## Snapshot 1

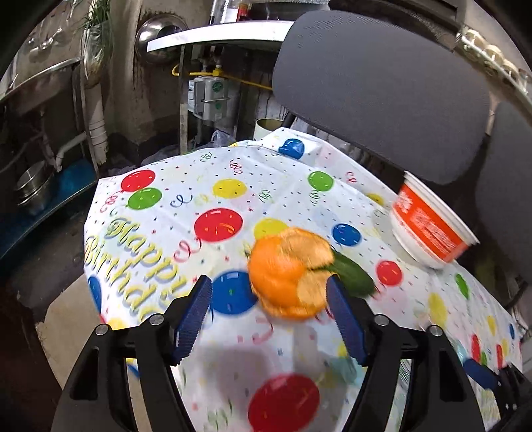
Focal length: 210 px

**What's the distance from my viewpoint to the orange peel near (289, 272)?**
Approx. 11.9 cm

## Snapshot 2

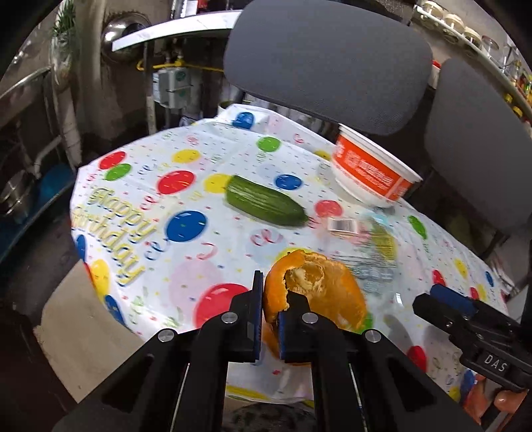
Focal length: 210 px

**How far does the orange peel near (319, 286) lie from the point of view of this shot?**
Approx. 10.6 cm

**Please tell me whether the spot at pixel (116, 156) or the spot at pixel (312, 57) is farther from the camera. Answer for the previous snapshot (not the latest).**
The spot at pixel (116, 156)

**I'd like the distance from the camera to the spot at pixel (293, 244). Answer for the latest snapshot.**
Approx. 19.6 cm

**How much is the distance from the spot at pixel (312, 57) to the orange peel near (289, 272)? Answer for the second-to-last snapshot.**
Approx. 37.0 cm

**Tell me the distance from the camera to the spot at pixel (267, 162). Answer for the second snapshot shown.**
Approx. 31.4 cm

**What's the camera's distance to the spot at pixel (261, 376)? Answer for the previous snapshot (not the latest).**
Approx. 10.9 cm

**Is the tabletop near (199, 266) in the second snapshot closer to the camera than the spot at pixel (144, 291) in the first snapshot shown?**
Nope

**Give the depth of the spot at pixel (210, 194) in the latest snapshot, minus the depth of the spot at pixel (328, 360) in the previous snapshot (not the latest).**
10.8 cm

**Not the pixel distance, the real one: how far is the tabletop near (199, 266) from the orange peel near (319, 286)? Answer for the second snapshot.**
Approx. 10.3 cm

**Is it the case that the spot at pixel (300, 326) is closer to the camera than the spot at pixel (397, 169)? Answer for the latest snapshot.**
Yep

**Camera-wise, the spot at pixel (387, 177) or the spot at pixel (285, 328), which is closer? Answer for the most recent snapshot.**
The spot at pixel (285, 328)

